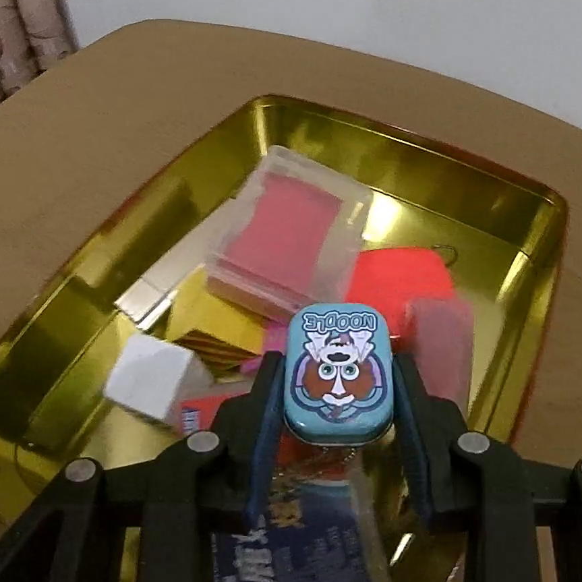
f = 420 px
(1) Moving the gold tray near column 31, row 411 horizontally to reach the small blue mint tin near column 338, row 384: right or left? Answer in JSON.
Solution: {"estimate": "right"}
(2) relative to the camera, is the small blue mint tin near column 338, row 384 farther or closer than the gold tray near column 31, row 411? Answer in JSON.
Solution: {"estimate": "closer"}
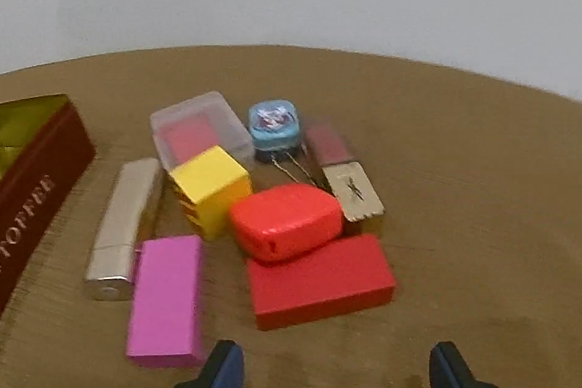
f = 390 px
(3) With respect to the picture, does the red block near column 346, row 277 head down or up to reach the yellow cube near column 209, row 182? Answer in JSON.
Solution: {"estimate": "up"}
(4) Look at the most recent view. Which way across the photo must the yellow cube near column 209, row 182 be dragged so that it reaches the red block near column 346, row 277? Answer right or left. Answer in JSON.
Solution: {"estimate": "right"}
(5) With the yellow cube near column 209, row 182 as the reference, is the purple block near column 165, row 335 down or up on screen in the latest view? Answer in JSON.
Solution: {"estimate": "down"}
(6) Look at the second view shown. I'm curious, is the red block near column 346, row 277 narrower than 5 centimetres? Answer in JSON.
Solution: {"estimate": true}
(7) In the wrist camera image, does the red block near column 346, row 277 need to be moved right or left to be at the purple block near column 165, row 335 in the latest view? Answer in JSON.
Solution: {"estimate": "left"}
